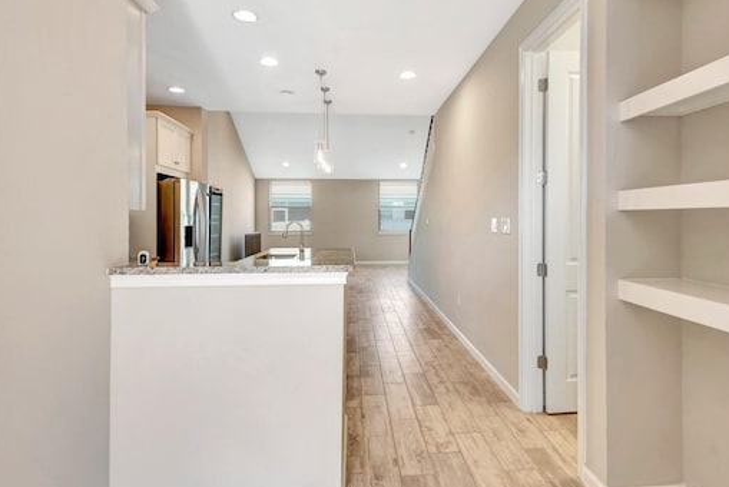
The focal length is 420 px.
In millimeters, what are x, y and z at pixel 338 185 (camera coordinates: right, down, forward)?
(-625, -1471, 10605)

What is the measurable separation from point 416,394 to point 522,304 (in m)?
1.01

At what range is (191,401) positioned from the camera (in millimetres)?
1798

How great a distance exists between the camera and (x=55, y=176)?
1.44 metres

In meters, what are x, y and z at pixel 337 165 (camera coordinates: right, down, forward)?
(-0.60, -1.79, 9.58)

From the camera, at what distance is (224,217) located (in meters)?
6.80

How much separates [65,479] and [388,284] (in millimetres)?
6597

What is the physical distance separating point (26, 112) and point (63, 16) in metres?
0.40

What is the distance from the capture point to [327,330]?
1796 mm

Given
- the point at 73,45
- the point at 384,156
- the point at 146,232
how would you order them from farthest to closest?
the point at 384,156 > the point at 146,232 > the point at 73,45

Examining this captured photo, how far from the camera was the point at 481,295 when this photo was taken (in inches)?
142

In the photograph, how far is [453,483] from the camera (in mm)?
2028

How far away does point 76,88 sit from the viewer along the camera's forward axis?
1.52 m

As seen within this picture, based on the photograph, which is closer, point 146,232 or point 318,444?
point 318,444

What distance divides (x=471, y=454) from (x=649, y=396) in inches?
36.9

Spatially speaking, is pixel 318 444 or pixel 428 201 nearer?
pixel 318 444

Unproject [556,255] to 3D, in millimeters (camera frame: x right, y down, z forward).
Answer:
(1234, 76, 2649)

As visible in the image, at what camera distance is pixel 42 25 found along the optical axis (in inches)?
53.7

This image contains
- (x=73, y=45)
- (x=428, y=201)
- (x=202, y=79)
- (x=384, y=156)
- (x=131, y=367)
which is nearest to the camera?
(x=73, y=45)

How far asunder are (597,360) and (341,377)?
1.14 m

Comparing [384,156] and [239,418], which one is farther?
[384,156]

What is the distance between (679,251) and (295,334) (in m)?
1.69

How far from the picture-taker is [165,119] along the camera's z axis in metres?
4.43
